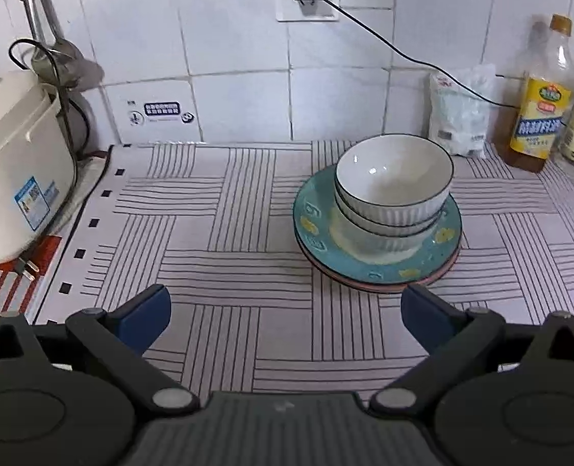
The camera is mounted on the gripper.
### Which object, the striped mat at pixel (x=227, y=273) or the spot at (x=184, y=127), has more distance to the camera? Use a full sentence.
Of the striped mat at pixel (x=227, y=273) and the spot at (x=184, y=127), the more remote from the camera is the spot at (x=184, y=127).

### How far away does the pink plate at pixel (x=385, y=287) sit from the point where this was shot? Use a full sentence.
The distance from the camera to the pink plate at pixel (x=385, y=287) is 39.8cm.

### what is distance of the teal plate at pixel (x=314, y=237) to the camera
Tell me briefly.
The teal plate at pixel (x=314, y=237) sits 43.1cm from the camera.

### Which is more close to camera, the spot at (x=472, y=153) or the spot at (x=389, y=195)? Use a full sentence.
Of the spot at (x=472, y=153) and the spot at (x=389, y=195), nearest the camera position is the spot at (x=389, y=195).

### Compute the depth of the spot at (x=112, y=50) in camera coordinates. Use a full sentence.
The picture puts the spot at (x=112, y=50) at a depth of 48.5cm.

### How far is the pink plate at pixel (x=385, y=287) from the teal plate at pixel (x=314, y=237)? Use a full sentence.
The pink plate at pixel (x=385, y=287) and the teal plate at pixel (x=314, y=237) sit about 9.8cm from each other.

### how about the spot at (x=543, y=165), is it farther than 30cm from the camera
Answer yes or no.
yes

